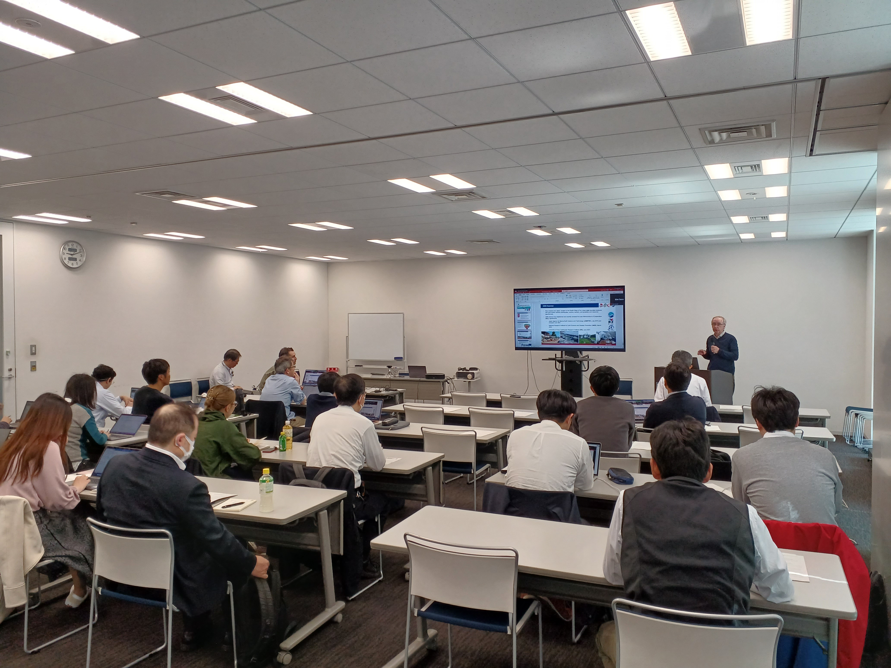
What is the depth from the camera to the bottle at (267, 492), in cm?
344.3
